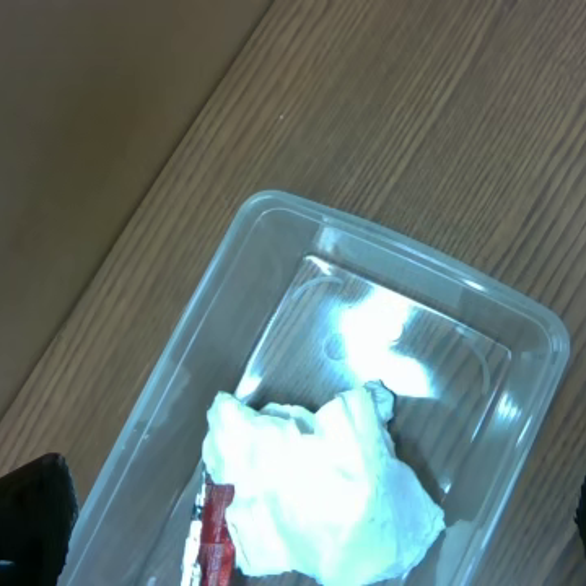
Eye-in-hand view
Input: Euclidean distance, fingertips → the white napkin at pixel (334, 515)?
Options: 9.0 cm | 24.0 cm | 14.7 cm | 39.2 cm
Output: 24.0 cm
